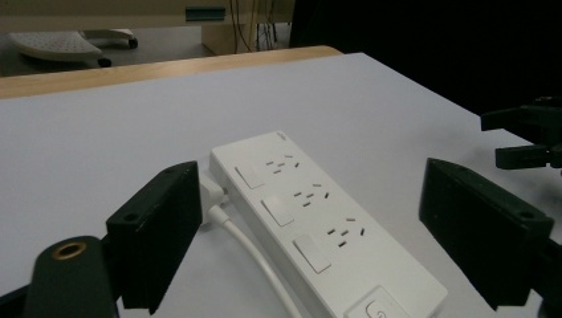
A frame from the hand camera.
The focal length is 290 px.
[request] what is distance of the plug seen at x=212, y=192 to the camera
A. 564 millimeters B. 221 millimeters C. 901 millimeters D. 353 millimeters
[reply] B
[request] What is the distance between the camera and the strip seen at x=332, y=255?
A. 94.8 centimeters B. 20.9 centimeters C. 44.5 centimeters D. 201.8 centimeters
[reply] B
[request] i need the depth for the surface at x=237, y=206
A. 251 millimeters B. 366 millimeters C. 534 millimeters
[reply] A
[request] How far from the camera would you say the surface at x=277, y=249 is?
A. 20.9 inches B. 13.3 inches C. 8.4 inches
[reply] C
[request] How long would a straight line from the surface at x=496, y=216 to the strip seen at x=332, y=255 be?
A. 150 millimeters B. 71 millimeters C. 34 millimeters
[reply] A
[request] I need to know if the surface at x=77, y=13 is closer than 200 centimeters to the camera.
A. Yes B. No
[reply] A
